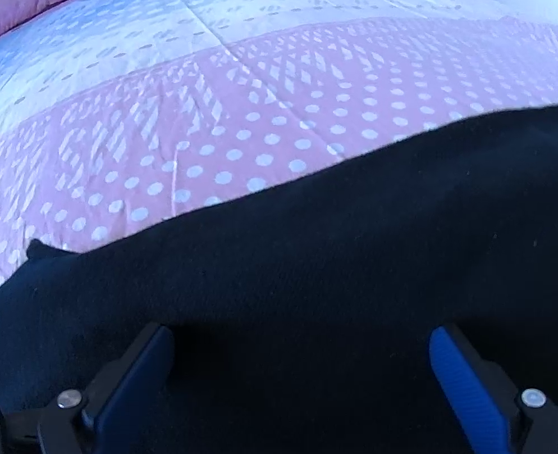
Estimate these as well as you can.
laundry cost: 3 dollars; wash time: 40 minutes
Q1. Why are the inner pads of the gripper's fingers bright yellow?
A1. The pads on the gripper's fingers are blue, not yellow.

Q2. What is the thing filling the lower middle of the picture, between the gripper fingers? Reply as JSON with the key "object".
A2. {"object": "black cloth"}

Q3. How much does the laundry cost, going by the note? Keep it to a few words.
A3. 3 dollars

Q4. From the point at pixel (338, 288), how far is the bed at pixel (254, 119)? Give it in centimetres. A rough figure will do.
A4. 14 cm.

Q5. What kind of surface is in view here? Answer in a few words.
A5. A soft, fabric-covered surface

